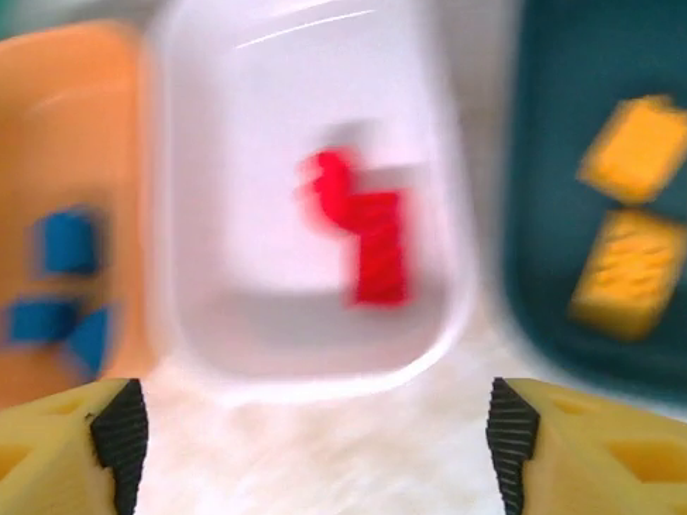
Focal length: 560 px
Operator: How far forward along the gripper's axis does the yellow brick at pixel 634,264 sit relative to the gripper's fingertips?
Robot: Approx. 15.7 centimetres
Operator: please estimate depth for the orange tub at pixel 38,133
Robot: Approx. 42.5 centimetres
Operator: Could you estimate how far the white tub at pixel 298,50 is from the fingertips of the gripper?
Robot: Approx. 31.1 centimetres
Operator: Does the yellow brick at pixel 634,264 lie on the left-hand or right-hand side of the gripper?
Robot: Right
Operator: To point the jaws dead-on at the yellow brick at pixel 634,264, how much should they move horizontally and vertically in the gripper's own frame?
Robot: Right: 15.5 centimetres and down: 7.4 centimetres
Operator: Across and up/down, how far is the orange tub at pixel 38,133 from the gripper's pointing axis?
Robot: Left: 21.3 centimetres and down: 6.9 centimetres
